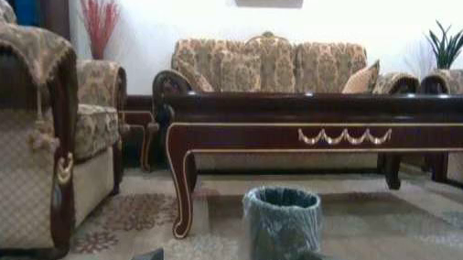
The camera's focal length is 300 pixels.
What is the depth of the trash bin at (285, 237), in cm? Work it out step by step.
Physical span ≈ 20.2 cm
Edge pixels: (249, 240), (319, 236)
Apparent span = √((319 − 249)² + (240 − 236)²) = 70 px
Depth = focal length × physical span / apparent span = 300 × 20.2 / 70 = 86.6 cm
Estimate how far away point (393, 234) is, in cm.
141.4
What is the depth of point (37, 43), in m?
0.997
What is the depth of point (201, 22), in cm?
322.4
